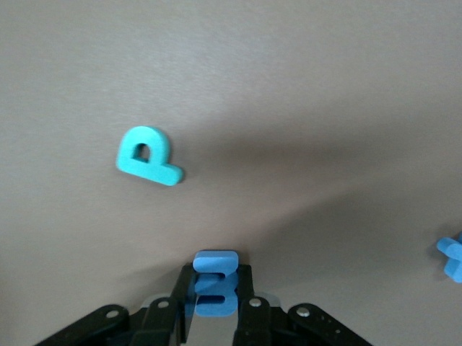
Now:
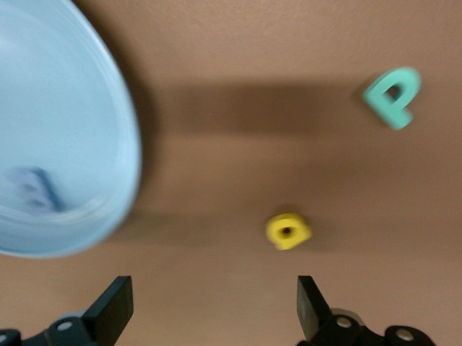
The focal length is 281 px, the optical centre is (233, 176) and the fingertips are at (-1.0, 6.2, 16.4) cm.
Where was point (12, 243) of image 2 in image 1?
out of view
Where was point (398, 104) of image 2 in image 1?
[156, 161]
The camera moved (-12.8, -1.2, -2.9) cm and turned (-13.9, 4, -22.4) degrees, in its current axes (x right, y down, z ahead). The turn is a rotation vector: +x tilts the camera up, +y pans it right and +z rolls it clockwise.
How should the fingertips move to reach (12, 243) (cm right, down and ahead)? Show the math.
Same point in image 1: out of view, so can't triangulate
Depth by eye ≈ 20.7 cm
Right of the camera ≈ -16.5 cm
Down from the camera ≈ 5.0 cm
From the fingertips = (right, down, depth) - fingertips = (-16.5, 5.0, 20.7) - (-1.0, 6.2, 16.4) = (-15.5, -1.2, 4.3) cm
Would the fingertips close on that exact spot? no
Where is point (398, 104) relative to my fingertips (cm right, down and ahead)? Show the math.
Same point in image 1: (156, 161)
Lens distortion: small
Without the rotation = (156, 161) rotated by (13.9, -4, 22.4) degrees = (156, 56)
Shift in x = 156 - 398 = -242 px
Pixels from centre = 156 - 233 = -77 px
Depth = (focal length · move right - pixels from centre · move ahead) / shift = (281 · (-12.8) - (-77) · (-2.9)) / (-242) = (-3596.8 - 223.3) / (-242) = -3820.1 / (-242) = 15.8 cm
Right of the camera = (x - centre x) · depth / focal length = (398 - 233) · 15.8 / 281 = 9.3 cm
Down from the camera = (y - centre y) · depth / focal length = (104 - 176) · 15.8 / 281 = -4.0 cm
From the fingertips = (right, down, depth) - fingertips = (9.3, -4.0, 15.8) - (-1.0, 6.2, 16.4) = (10.3, -10.2, -0.6) cm
Would the fingertips close on that exact spot? no
